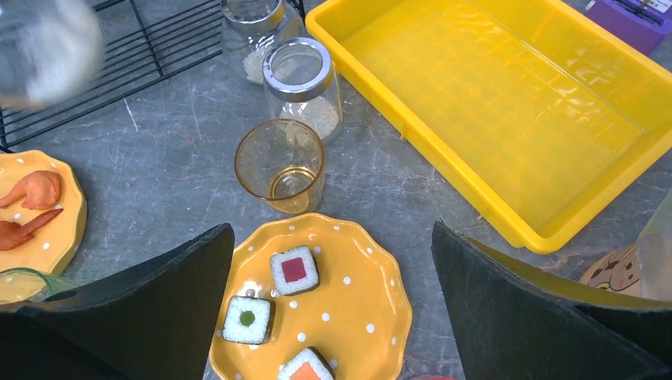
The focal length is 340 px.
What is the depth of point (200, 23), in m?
0.50
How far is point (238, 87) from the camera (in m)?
0.46
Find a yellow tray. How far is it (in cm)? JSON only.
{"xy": [521, 96], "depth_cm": 42.0}
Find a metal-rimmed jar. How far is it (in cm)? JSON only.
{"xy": [302, 87], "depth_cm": 32.2}
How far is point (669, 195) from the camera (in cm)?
19.5
